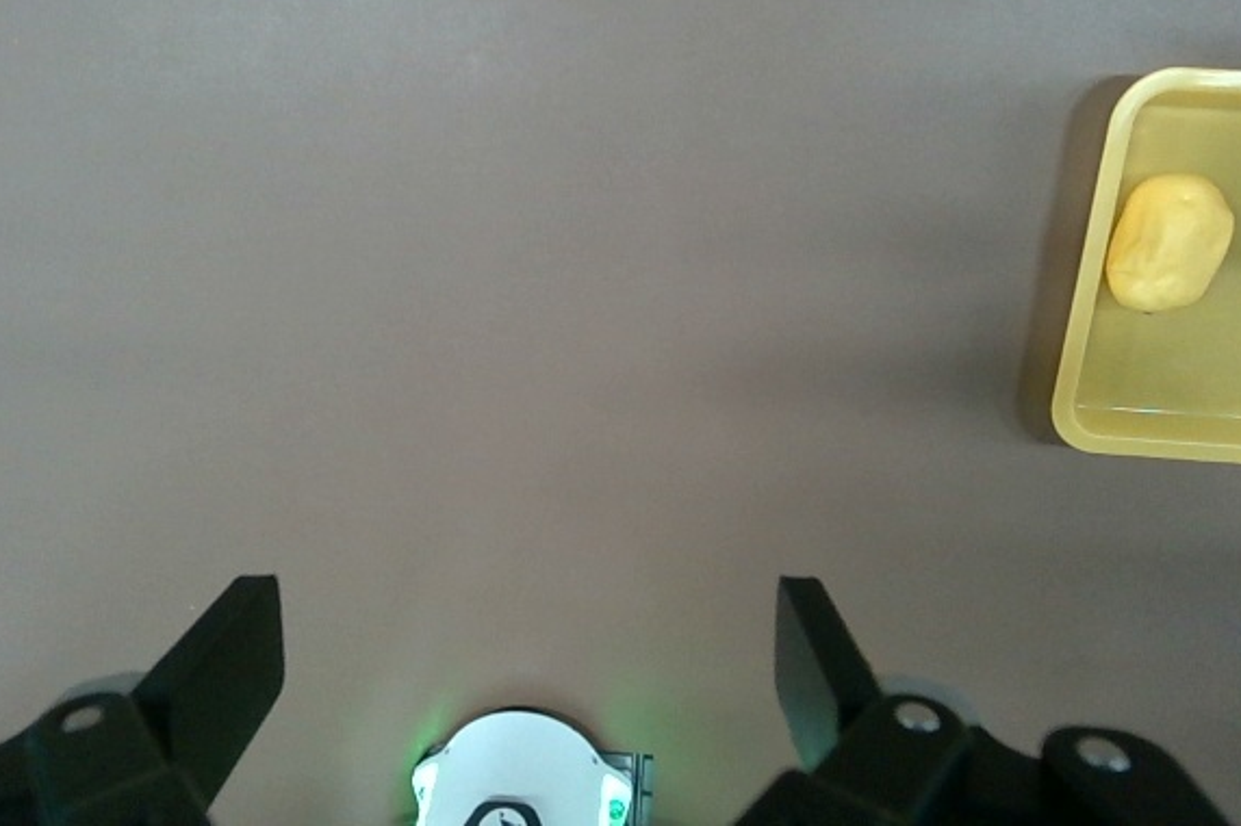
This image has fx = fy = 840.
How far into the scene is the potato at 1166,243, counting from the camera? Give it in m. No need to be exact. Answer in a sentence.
Relative to the camera, the potato at 1166,243 sits at a depth of 0.53 m.
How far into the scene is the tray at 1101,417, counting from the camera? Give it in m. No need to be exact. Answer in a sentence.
Relative to the camera, the tray at 1101,417 sits at a depth of 0.60 m.
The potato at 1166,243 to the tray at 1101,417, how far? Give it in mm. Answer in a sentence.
The distance separating the potato at 1166,243 and the tray at 1101,417 is roughly 136 mm.
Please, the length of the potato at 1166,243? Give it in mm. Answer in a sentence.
The object referred to as the potato at 1166,243 is roughly 92 mm long.
